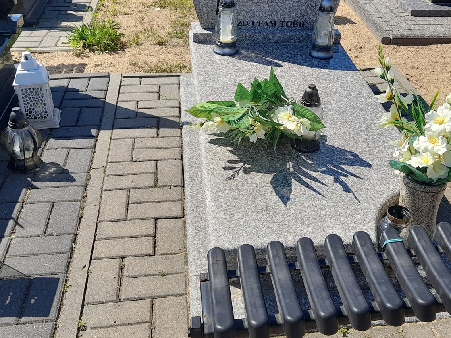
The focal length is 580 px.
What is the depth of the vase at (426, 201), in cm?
192.0
